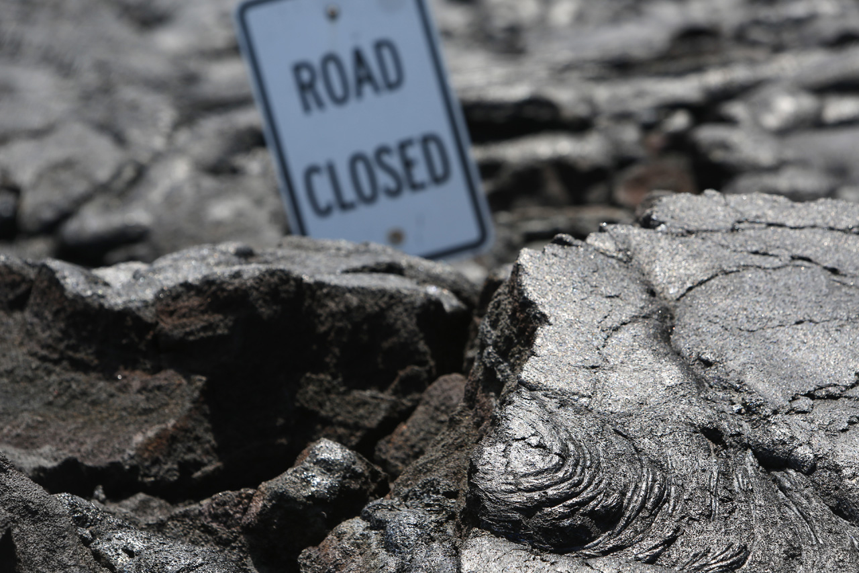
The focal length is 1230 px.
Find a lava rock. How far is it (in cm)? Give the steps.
Pixel: (307, 503)
Opposite edges: (251, 550), (362, 459)
Apparent size = sqrt((362 - 251)^2 + (550 - 459)^2) = 144 px
Physical size ≈ 16.0 cm
Distance = focal length * physical size / apparent size = 1230 * 16.0 / 144 = 136.7 cm
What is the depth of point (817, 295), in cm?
141.1
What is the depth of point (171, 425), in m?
1.457
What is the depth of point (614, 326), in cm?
136.2
